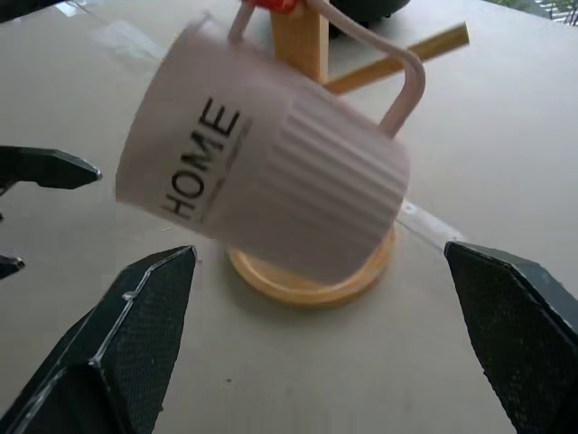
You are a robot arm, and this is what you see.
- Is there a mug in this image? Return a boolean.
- true
